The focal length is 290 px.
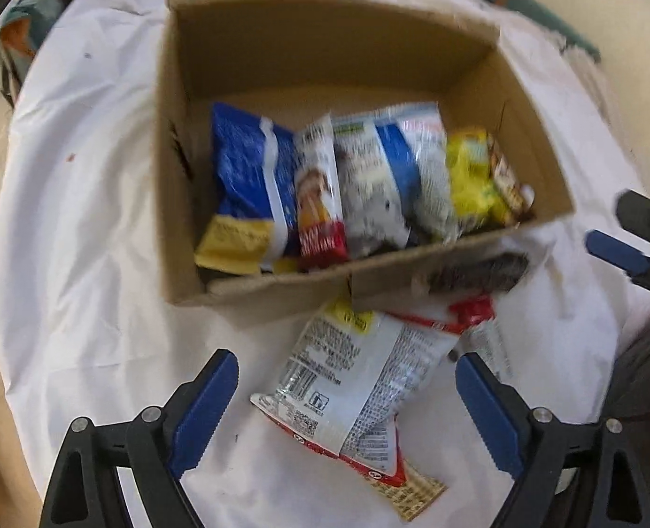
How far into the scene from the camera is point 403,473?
0.407ft

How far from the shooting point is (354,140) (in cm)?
19.1

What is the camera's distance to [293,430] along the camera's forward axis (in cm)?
13.9

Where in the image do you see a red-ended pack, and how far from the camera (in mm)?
[321, 194], 163 mm

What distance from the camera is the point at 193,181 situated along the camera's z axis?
7.45 inches

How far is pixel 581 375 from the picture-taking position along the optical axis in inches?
7.77

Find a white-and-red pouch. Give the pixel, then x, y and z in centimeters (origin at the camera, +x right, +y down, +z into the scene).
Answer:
(358, 382), at (1.7, 6.2, 14.1)

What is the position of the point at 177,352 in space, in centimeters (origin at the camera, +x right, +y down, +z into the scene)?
(-9.6, 5.6, 16.3)

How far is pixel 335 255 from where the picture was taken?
16.1 cm

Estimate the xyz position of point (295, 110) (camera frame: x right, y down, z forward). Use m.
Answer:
(-0.027, -0.131, 0.223)

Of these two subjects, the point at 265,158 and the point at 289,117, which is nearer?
the point at 265,158

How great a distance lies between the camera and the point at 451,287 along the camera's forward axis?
186 millimetres

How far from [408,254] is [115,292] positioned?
0.649 ft

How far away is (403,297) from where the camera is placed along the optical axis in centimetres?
20.3

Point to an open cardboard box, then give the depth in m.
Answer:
(269, 44), 0.169 m

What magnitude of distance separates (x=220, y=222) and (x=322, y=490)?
17.8 centimetres

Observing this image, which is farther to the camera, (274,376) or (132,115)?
(132,115)

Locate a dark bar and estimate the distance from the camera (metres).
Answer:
(476, 274), 0.181 metres

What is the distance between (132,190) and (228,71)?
0.126 m

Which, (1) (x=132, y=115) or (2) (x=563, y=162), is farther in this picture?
(2) (x=563, y=162)

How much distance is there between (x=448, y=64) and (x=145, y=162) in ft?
0.987

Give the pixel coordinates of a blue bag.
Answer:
(246, 180)
